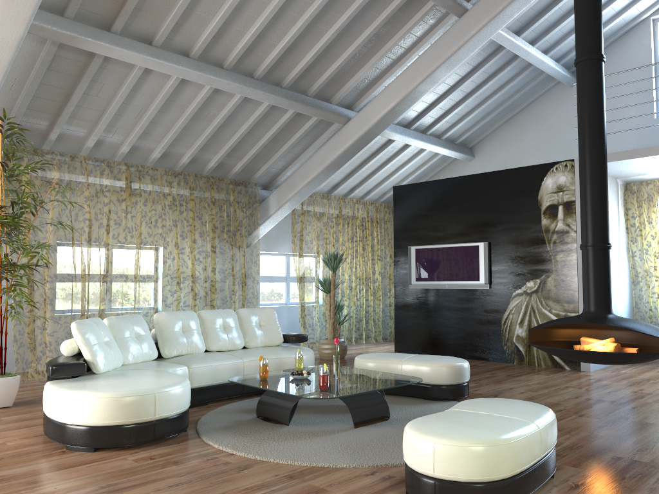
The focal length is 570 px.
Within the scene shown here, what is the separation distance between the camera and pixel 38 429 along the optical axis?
13.6 ft

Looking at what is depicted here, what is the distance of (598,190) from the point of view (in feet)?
15.8

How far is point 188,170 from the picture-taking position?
7904 mm

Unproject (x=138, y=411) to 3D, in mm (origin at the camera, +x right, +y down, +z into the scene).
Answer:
(-1222, 1053, 3656)

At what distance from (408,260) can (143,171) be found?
20.3 feet

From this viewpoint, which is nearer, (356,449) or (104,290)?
(356,449)

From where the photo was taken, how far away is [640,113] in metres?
8.13

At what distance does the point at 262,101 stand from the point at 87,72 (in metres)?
2.12

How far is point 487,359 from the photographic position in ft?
25.6

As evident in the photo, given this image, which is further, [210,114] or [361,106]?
[361,106]

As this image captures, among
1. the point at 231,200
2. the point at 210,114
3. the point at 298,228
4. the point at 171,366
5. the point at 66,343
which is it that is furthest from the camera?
the point at 298,228

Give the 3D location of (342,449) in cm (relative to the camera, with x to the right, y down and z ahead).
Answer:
(8, 127, 359)

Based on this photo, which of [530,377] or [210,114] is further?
[210,114]

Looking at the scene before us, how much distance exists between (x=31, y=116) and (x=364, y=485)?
17.3 feet

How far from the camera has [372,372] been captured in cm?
482

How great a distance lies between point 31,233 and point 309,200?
6800mm

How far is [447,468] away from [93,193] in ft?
32.9

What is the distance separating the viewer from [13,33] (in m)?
4.45

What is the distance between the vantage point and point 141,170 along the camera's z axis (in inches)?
469

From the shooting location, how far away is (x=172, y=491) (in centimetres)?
291

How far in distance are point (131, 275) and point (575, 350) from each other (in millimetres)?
9570

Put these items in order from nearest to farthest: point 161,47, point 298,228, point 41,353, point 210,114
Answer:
point 161,47 → point 210,114 → point 41,353 → point 298,228

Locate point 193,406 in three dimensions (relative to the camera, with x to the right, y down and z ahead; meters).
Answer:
(-1.16, 1.37, 4.88)
